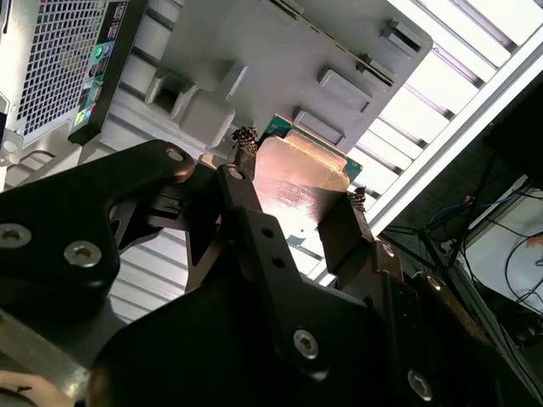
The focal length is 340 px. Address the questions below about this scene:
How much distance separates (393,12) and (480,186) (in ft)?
3.807

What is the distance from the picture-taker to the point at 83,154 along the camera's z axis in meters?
0.346

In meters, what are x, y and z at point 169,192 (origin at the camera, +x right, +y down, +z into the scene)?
(-0.030, -0.003, 0.101)

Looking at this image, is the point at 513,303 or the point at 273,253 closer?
the point at 273,253

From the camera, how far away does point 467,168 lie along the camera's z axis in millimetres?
1313

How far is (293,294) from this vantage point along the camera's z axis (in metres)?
0.072

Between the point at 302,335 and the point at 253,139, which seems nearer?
the point at 302,335

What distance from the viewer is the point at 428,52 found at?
319 millimetres

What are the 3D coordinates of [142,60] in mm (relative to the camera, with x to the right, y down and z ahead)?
(-130, -144, 340)

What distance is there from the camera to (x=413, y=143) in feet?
1.245

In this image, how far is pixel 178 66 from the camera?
0.336 meters

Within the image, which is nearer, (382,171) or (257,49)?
(257,49)

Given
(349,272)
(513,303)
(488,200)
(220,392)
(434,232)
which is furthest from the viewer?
(513,303)

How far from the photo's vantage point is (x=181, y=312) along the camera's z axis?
65 millimetres

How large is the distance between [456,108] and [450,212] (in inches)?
43.51

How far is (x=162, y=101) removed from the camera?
32.6 cm

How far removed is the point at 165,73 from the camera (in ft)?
1.107

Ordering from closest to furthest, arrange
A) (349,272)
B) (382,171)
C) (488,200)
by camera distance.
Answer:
(349,272)
(382,171)
(488,200)

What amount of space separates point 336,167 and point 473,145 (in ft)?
4.464

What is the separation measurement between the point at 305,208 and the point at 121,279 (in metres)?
0.438

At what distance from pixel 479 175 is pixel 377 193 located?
1.148 metres

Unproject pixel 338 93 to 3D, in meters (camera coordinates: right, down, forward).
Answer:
(0.069, -0.108, 0.334)
